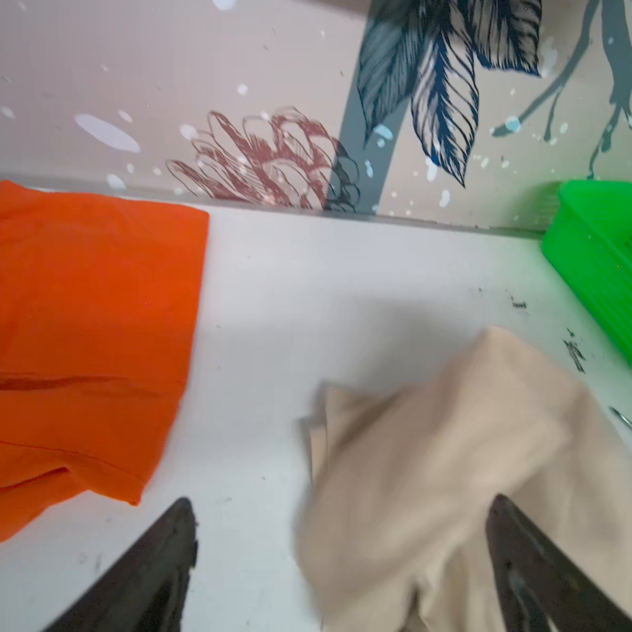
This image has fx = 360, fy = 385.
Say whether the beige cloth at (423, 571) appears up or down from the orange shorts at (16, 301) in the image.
down
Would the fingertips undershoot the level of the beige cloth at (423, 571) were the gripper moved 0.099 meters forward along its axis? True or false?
false
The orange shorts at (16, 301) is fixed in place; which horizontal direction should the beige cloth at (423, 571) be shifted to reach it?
left
